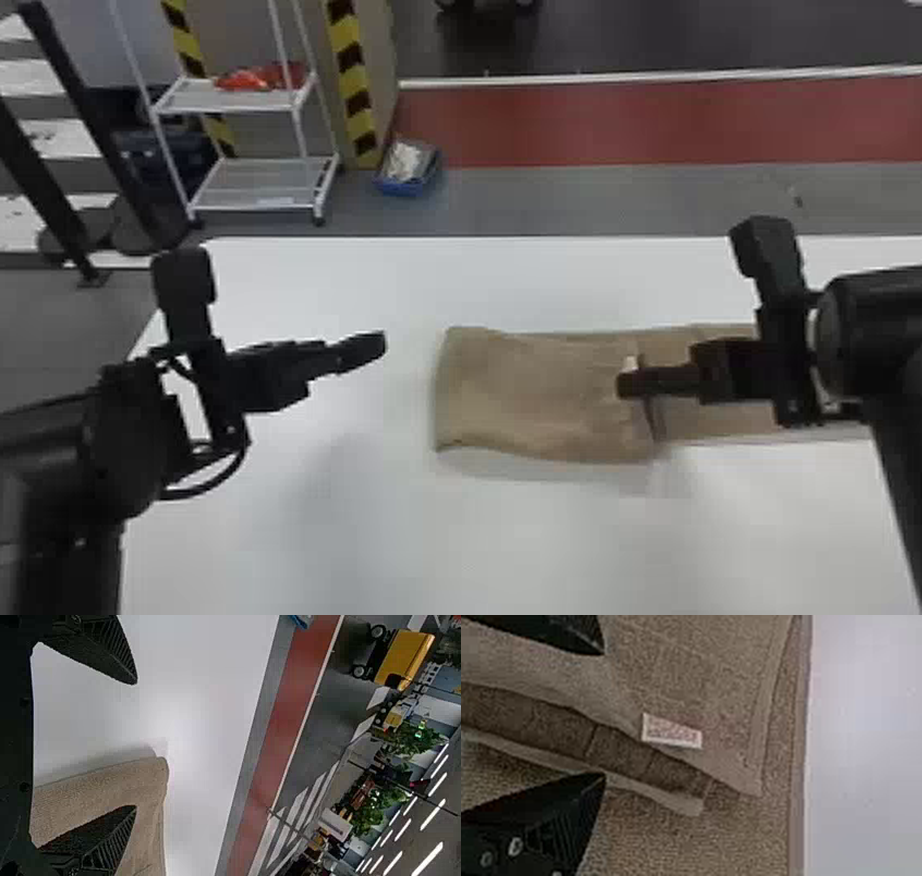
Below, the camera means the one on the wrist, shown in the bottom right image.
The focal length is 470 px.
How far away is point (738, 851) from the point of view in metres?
0.237

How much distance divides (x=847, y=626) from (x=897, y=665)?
4.7cm

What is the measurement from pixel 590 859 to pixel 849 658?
20.6 cm

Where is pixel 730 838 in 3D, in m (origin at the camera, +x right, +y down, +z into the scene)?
(0.020, 0.047, 0.238)

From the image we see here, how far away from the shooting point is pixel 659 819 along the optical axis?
0.756 ft

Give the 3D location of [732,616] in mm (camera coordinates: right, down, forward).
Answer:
(24, -76, 270)

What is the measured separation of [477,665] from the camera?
0.207m

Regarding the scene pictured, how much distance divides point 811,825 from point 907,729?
0.108 m

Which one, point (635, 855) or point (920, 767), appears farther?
point (920, 767)

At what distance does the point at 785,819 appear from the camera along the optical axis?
9.82 inches

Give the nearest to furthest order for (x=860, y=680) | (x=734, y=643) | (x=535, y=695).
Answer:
(x=535, y=695) < (x=734, y=643) < (x=860, y=680)

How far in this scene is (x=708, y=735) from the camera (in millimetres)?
240

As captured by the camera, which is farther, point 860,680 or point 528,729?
point 860,680

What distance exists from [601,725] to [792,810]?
109 mm

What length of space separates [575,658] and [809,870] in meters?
0.162

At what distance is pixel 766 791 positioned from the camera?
0.823 feet

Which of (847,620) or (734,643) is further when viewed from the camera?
(847,620)

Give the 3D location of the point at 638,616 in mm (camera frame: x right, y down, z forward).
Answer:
(-28, -69, 250)

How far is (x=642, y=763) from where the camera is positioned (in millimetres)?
233

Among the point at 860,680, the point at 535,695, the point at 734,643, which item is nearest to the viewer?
the point at 535,695

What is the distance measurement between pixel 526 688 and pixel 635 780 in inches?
2.46

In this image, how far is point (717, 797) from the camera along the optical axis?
0.242m

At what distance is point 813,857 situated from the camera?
0.254 m
